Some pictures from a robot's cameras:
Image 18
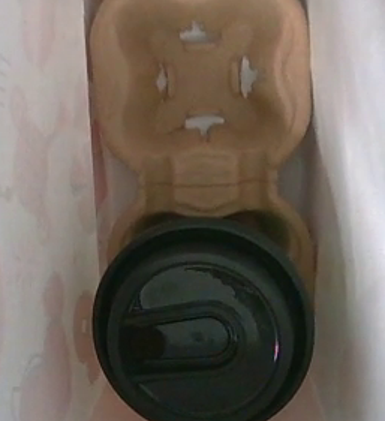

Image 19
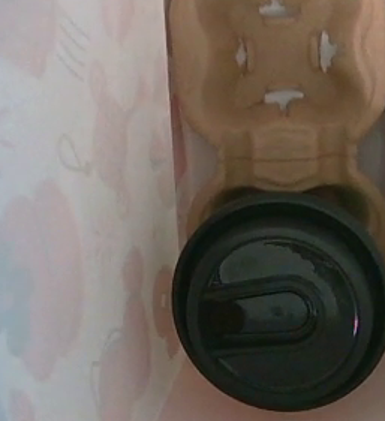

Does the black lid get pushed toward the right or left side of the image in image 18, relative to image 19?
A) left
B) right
A
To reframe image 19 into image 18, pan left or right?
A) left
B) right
B
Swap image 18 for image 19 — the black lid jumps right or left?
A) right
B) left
A
